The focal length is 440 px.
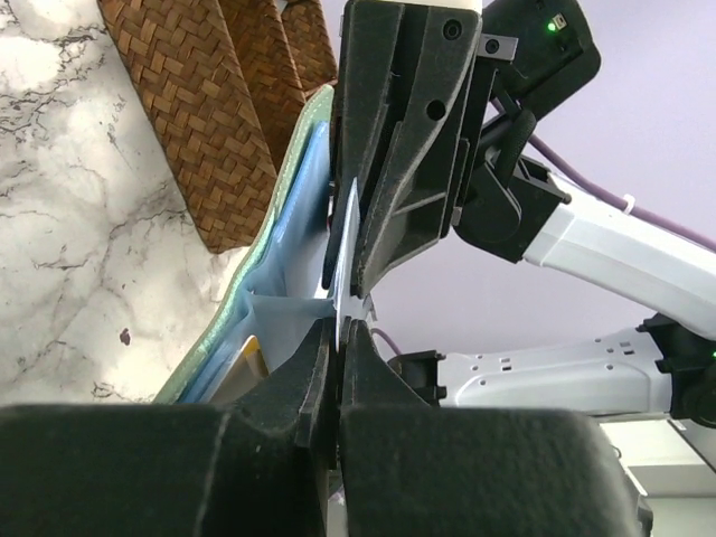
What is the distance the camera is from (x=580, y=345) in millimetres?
409

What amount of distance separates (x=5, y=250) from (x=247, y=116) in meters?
0.16

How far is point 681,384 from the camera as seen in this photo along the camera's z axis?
0.35m

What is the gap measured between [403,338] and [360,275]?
647 mm

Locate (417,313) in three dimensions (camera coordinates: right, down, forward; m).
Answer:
(0.097, 0.069, 0.761)

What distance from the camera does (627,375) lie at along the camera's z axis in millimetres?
367

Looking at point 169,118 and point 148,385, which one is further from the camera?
point 169,118

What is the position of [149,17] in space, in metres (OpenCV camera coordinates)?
(-0.132, -0.159, 0.269)

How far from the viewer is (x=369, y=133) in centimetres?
17.4

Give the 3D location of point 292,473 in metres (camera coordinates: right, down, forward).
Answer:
(-0.009, 0.025, 0.055)

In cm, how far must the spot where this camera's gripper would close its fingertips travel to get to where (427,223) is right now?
8.5

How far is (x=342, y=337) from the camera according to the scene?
132 millimetres

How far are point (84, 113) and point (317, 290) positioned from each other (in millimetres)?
186

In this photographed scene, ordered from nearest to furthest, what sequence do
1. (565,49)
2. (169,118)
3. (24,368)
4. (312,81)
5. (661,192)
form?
(24,368)
(565,49)
(169,118)
(312,81)
(661,192)

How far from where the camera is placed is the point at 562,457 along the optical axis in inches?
1.24

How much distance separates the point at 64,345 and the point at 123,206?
9.3 centimetres

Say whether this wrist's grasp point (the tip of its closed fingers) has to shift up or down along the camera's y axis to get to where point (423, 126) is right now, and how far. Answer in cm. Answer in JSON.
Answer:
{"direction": "up", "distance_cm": 7.6}

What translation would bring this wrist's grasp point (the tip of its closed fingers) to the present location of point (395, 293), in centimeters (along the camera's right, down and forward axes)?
(6.5, 1.5, 60.5)

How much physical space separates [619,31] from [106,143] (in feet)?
1.91

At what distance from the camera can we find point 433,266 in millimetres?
721

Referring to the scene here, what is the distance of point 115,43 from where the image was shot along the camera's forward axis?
280 mm

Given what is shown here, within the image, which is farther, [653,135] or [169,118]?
[653,135]

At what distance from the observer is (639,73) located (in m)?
0.54

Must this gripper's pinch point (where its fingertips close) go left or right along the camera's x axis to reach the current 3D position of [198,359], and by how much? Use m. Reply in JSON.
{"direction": "left", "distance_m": 0.040}

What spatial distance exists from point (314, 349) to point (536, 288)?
65.7 centimetres

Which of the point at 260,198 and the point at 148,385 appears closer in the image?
the point at 148,385

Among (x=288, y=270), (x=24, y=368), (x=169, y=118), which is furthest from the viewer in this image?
(x=169, y=118)
